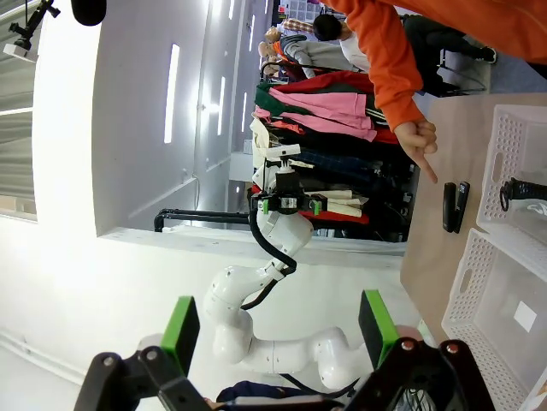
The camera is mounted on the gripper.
[INFO] the point at column 357, row 119 depth: 5.4 feet
[INFO] the point at column 132, row 296 depth from viewpoint: 6.4 feet
[INFO] line length the point at column 332, row 157 to the point at column 155, row 323: 5.3 feet
[INFO] the point at column 291, row 141 camera distance: 5.9 feet
[INFO] distance camera to the point at column 155, row 323: 6.5 feet
[INFO] viewer distance to the point at column 75, row 241: 6.3 feet
[INFO] camera range to the point at column 130, row 270: 6.3 feet
[INFO] dist the point at column 357, row 119 to the point at column 75, row 241: 6.8 feet
